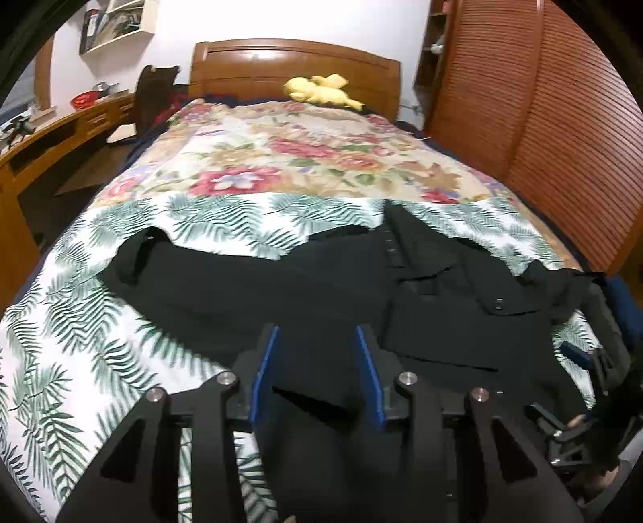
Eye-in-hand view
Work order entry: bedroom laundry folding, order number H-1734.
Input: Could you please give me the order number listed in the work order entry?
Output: The order number listed is H-1734.
Input: Identify the one closer to the camera: pixel (389, 211) or pixel (506, 353).
Output: pixel (506, 353)
Input: Between the headboard near (296, 68) and pixel (352, 264), which is nearer the lens?
Output: pixel (352, 264)
Input: Find out if pixel (308, 73) is farther than 70 centimetres from the camera
True or false?
Output: true
Input: i need the depth for pixel (260, 107)
Don't use digits.
Output: one hundred twelve centimetres
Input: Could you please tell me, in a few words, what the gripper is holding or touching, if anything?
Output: Possibly the black shirt; contact is unclear
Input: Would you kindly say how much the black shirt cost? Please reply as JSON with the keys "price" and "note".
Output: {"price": null, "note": "The price cannot be told from the photo."}
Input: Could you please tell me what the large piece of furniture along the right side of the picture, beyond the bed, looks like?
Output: It looks like a tall reddish-brown wooden wardrobe with slatted doors.
